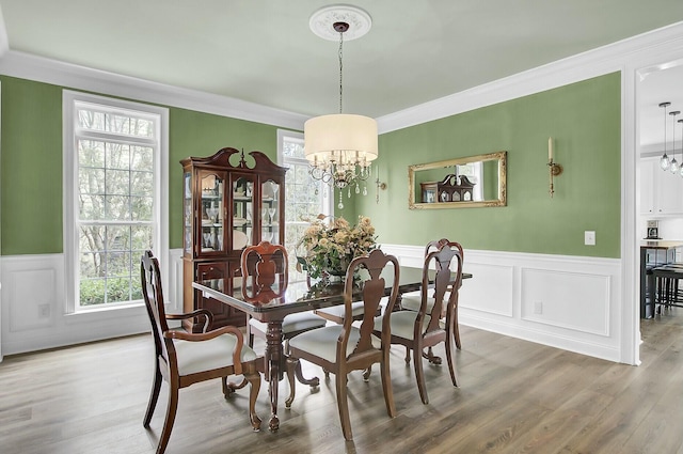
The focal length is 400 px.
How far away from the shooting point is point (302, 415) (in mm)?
2479

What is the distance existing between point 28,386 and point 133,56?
2.77 m

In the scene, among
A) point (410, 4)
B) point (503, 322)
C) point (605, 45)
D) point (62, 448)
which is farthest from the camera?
point (503, 322)

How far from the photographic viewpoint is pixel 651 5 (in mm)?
2713

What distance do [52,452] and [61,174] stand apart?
8.85 ft

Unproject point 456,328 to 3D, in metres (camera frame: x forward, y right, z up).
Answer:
(3.76, 1.08, -0.95)

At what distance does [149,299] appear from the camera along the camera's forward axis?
216 cm

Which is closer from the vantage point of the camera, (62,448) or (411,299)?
(62,448)

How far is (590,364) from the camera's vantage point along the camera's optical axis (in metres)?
3.35

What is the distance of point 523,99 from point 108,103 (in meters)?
4.25

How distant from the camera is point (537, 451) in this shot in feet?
6.86

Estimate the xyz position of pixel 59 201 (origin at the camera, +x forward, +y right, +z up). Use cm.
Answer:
(383, -270, 24)

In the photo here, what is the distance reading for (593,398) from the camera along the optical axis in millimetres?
2705

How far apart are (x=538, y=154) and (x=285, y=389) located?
323 cm

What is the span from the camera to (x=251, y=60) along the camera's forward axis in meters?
3.63

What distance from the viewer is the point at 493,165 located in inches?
172

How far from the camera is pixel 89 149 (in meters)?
4.05

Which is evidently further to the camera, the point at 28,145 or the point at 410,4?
the point at 28,145

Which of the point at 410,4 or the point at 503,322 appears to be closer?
the point at 410,4

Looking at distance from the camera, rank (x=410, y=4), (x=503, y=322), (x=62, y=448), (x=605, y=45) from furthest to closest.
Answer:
1. (x=503, y=322)
2. (x=605, y=45)
3. (x=410, y=4)
4. (x=62, y=448)

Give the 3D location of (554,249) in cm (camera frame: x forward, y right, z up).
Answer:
(388, 206, -22)

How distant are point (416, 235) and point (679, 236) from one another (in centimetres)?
537

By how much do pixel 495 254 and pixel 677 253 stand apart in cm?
495
